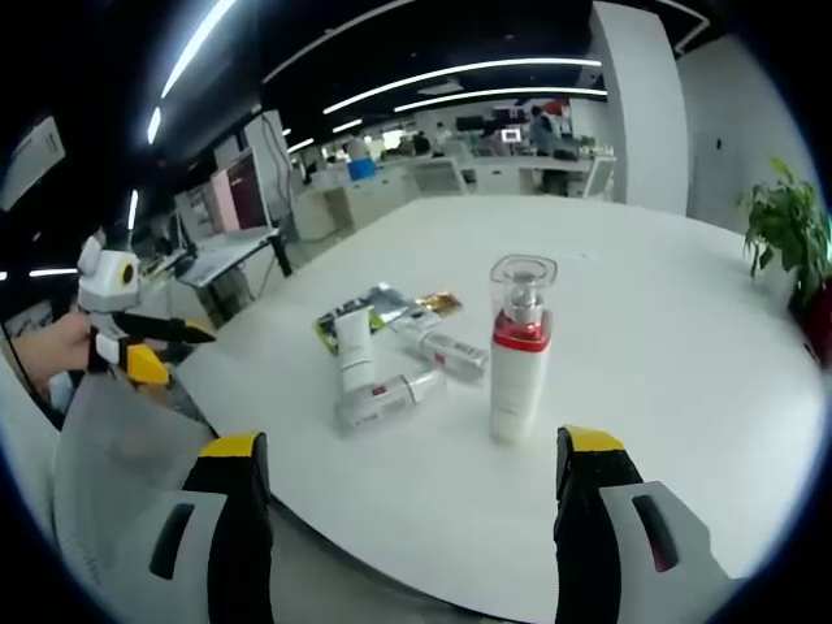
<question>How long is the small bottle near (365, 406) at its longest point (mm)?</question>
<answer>123</answer>
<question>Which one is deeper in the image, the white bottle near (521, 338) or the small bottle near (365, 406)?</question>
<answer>small bottle</answer>
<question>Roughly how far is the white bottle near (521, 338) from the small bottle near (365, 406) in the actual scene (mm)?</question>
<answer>175</answer>
